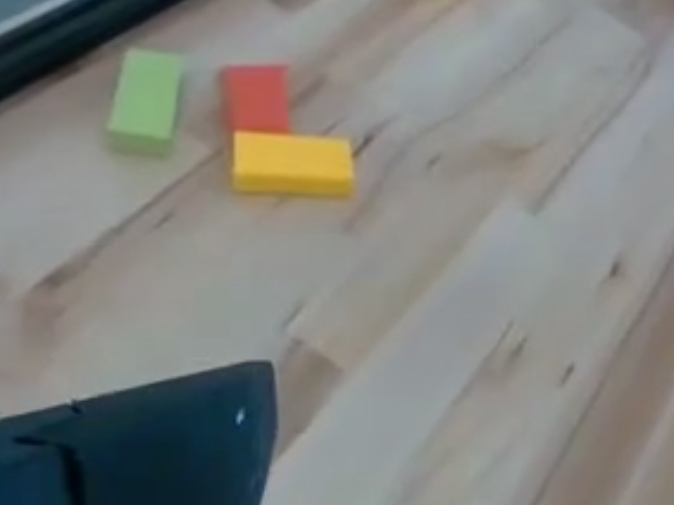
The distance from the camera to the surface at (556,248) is 0.415m.
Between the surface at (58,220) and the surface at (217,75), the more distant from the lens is the surface at (217,75).
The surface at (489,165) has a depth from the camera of 0.444m.
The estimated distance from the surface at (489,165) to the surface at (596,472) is 0.185m.
